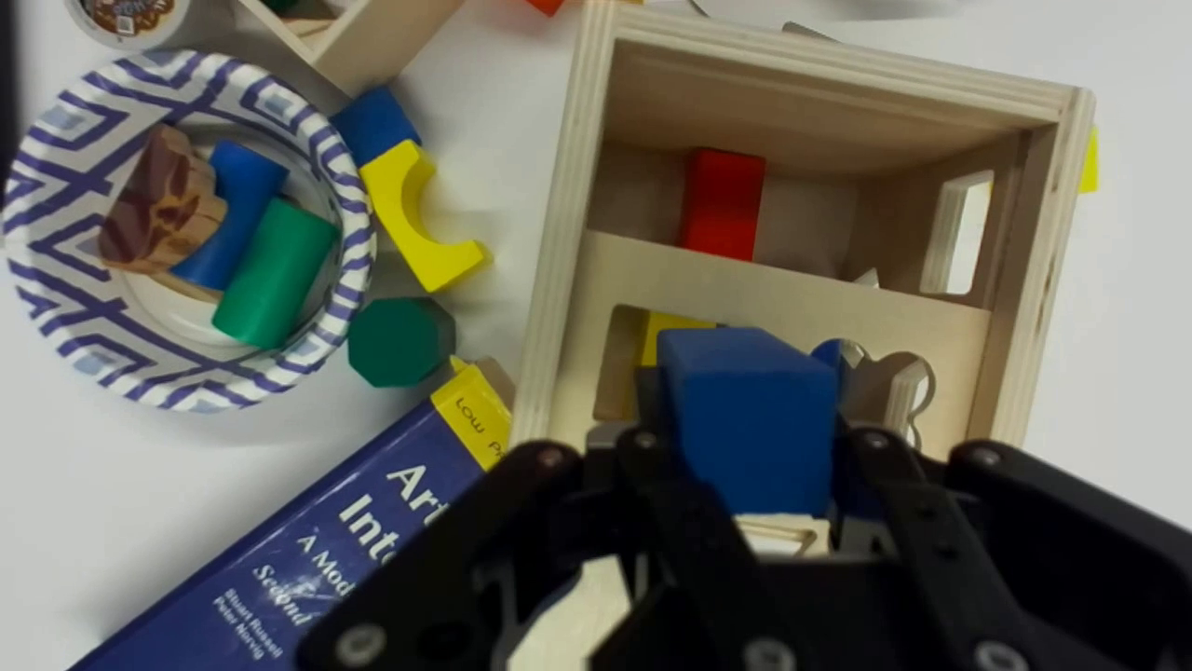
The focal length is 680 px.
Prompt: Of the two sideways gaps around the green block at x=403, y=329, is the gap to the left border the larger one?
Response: No.

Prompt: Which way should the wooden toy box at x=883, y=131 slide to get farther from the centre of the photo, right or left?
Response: Right.

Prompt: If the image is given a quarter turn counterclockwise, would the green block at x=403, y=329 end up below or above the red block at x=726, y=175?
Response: Below.

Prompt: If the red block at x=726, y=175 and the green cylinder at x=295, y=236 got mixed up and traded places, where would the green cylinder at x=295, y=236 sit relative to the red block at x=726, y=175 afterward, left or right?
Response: Right.

